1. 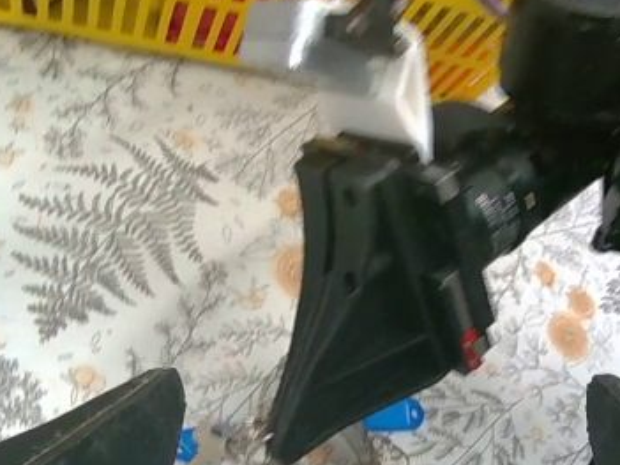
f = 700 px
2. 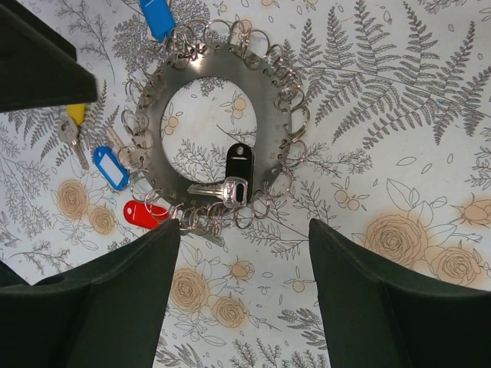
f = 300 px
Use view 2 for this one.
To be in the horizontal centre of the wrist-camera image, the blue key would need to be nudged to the right.
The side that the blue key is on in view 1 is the right.
